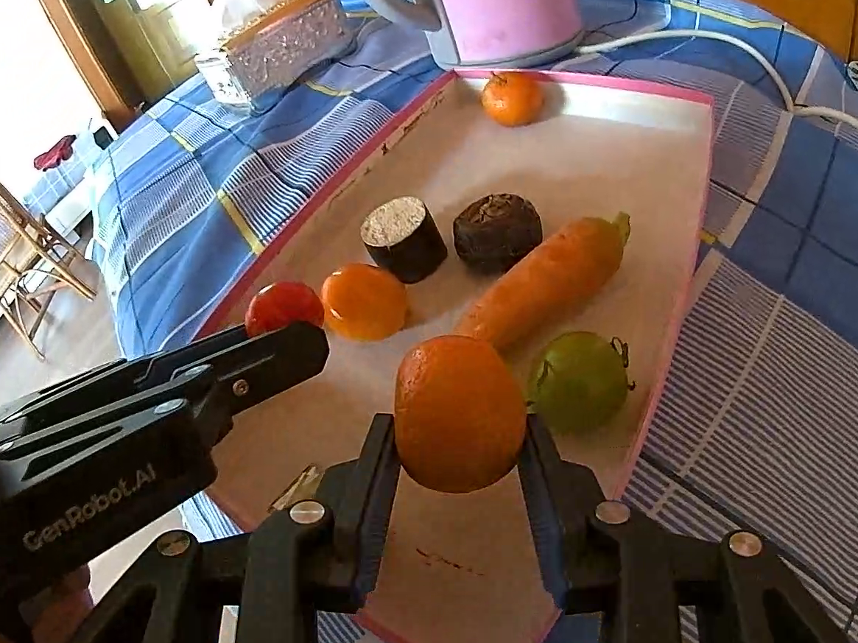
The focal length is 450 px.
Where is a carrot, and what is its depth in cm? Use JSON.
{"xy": [562, 274], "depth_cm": 16.6}
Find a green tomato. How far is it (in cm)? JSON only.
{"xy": [578, 387], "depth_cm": 13.8}
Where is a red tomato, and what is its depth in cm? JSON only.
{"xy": [280, 304], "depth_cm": 14.6}
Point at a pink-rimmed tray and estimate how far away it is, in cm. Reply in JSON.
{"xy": [459, 596], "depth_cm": 12.5}
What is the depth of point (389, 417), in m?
0.11
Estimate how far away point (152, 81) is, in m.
2.81
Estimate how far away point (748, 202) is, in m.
0.20
